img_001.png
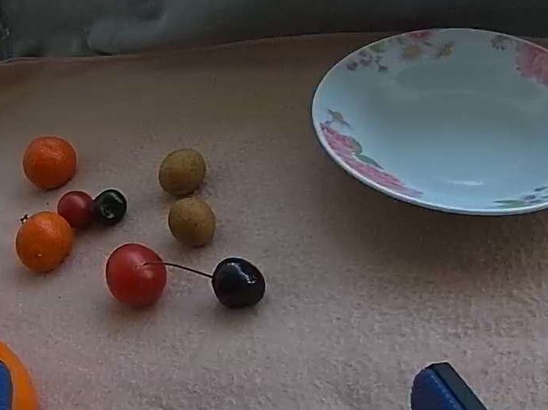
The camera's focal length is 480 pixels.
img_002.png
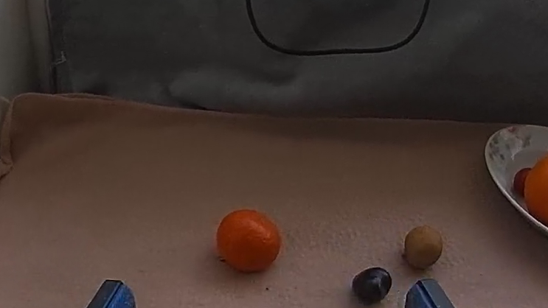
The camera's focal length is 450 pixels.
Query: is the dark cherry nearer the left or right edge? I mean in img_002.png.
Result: Right
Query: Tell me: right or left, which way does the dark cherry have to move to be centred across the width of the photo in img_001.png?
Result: Right
